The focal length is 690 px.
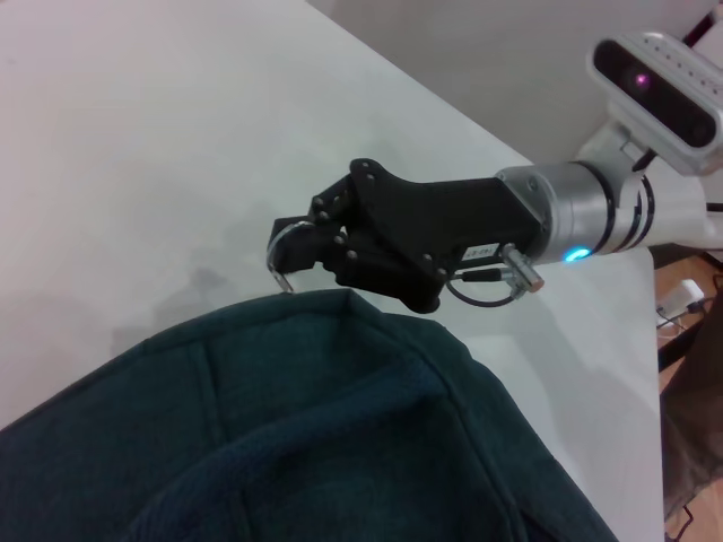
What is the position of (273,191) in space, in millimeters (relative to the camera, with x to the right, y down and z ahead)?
(-59, -61, 504)

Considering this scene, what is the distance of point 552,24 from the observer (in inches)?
58.71

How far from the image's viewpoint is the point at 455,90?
1652 mm

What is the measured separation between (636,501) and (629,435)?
58 mm

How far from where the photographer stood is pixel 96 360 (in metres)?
0.35

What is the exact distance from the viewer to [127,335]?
1.211 ft

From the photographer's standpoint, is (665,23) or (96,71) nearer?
(96,71)

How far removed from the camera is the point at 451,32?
1.56m

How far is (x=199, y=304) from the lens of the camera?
406 millimetres

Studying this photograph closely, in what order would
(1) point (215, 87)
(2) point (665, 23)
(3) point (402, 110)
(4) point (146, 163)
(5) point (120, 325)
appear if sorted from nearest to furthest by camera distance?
1. (5) point (120, 325)
2. (4) point (146, 163)
3. (1) point (215, 87)
4. (3) point (402, 110)
5. (2) point (665, 23)

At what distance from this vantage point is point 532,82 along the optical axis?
1.58 meters

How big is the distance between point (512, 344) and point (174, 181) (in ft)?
0.91

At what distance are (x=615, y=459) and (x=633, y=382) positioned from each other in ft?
0.31

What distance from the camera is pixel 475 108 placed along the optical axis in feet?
5.47

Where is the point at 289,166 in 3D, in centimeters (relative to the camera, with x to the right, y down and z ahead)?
(-5.0, -8.4, 53.2)

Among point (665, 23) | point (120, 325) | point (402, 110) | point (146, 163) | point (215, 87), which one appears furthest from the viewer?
point (665, 23)

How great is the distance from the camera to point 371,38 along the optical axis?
1.63 meters

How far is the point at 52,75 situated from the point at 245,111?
142 mm

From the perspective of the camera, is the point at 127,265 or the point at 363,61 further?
the point at 363,61

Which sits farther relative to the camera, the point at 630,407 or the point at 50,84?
the point at 630,407

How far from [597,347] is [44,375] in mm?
434

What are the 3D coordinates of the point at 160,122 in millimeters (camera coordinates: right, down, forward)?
(-137, -108, 490)

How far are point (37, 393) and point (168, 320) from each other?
0.08m
